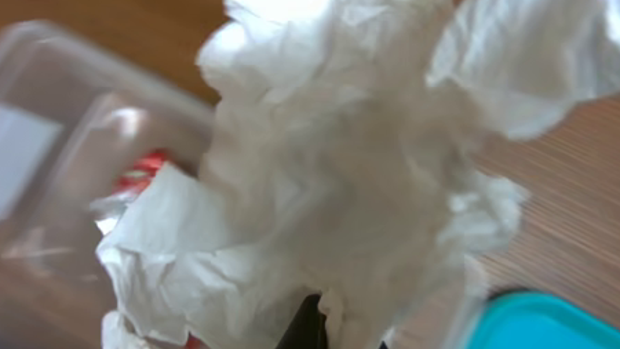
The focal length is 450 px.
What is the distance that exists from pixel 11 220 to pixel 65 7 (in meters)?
0.183

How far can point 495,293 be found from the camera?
1.048ft

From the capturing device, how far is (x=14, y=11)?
394 mm

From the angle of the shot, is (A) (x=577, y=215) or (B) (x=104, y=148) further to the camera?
(B) (x=104, y=148)

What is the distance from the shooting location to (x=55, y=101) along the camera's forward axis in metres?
0.374

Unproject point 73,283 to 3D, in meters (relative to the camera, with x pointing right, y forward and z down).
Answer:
(-0.182, 0.356, 0.084)

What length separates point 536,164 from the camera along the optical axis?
327mm

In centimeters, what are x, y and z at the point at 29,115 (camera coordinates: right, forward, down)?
(-21.7, 35.4, -4.6)

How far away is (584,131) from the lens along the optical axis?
1.071 ft

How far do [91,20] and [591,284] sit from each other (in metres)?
0.448

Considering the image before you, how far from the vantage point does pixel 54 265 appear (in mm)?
359

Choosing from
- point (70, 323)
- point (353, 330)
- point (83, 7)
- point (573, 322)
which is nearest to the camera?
point (353, 330)

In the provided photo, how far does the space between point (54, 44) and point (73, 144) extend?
8.7 centimetres

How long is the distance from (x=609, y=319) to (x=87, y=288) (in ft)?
1.270

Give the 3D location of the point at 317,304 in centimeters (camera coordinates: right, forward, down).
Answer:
(0.2, 8.8, 2.5)

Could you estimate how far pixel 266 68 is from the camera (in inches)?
5.34

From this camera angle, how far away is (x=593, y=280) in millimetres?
313

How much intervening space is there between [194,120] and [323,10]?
249 mm

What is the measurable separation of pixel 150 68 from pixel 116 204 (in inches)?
4.47

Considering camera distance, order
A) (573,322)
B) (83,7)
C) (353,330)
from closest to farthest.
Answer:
1. (353,330)
2. (573,322)
3. (83,7)

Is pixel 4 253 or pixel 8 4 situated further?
pixel 8 4

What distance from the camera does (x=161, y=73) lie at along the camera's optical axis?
0.370 meters

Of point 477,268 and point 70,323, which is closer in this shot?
point 477,268
